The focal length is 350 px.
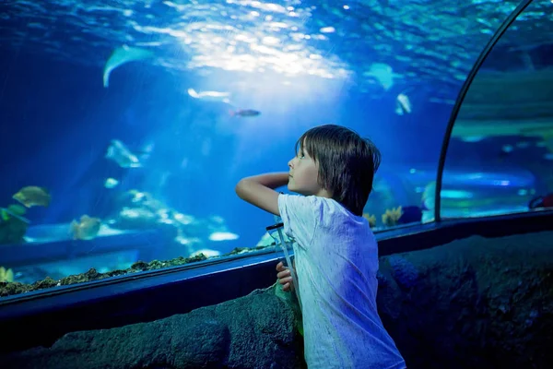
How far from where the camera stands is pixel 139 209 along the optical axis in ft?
49.6

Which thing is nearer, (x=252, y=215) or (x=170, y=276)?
(x=170, y=276)

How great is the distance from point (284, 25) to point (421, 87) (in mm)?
11948

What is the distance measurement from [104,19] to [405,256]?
11349mm

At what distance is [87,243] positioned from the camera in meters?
9.67

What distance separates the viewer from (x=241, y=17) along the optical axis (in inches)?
345

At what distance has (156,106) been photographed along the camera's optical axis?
25.1 metres

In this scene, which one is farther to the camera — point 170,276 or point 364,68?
point 364,68

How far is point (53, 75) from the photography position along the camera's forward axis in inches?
652

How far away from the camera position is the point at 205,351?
1658 mm

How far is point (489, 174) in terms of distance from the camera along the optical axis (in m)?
10.1

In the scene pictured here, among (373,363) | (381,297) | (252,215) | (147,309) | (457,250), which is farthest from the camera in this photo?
(252,215)

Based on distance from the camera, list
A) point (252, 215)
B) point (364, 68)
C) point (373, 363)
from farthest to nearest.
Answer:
point (252, 215)
point (364, 68)
point (373, 363)

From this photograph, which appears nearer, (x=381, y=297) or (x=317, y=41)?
(x=381, y=297)

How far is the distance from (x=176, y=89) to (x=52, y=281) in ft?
69.7

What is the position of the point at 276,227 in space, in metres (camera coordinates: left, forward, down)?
(0.00, 1.72, 0.21)

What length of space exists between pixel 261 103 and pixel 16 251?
76.4 feet

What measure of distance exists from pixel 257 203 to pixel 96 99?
21931mm

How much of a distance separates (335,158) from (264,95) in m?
25.4

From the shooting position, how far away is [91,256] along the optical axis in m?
5.87

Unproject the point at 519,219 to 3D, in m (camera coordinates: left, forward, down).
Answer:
(-2.73, 3.93, 0.39)

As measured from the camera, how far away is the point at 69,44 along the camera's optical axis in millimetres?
13414

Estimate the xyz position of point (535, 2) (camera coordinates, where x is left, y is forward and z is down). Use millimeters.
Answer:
(-4411, 5938, -3095)
